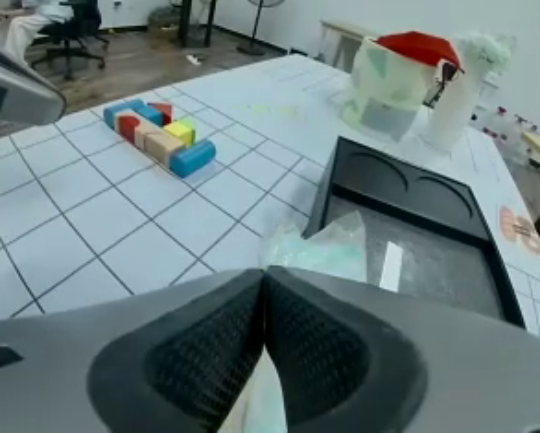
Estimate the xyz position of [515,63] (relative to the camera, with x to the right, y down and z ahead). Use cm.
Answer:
(289.2, -154.1, 225.5)

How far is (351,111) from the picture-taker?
1.881ft

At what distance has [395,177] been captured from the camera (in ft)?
1.074

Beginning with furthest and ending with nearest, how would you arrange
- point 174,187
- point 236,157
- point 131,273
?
1. point 236,157
2. point 174,187
3. point 131,273

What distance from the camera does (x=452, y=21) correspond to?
2333mm

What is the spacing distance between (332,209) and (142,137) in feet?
0.860

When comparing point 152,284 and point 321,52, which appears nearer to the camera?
point 152,284

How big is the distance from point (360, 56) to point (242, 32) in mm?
3938

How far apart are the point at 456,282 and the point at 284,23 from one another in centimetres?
408.6

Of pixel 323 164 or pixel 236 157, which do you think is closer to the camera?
pixel 236 157

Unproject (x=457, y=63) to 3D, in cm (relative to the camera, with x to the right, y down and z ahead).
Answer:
(39.1, -28.6, 44.1)

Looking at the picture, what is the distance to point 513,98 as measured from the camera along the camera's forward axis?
8.127 ft

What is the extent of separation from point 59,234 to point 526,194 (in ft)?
11.470

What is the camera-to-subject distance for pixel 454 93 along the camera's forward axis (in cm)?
51.8

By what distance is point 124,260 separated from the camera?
0.255 meters

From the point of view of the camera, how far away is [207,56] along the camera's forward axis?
9.347ft

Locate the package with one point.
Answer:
[317, 255]

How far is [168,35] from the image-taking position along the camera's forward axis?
2.989 m
